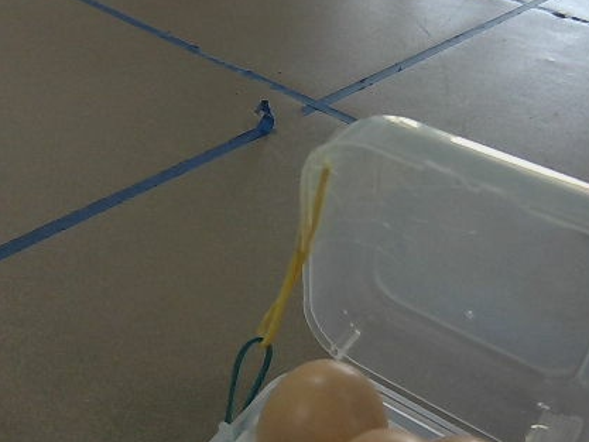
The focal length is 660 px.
1. Which is nearest the camera out of the spot at pixel x=538, y=256 and the spot at pixel x=256, y=172?
the spot at pixel x=538, y=256
2. Looking at this photo, is the hinged lid at x=479, y=278 or the spot at pixel x=506, y=117 farther from where the picture was taken?
the spot at pixel x=506, y=117
3. Distance of the hinged lid at x=479, y=278 relative to the spot at pixel x=558, y=106?
roughly 15.5 inches
4. the depth at the spot at pixel x=311, y=221?
roughly 7.7 inches
5. Find the distance between the spot at pixel x=558, y=106 and the camera.
roughly 21.0 inches
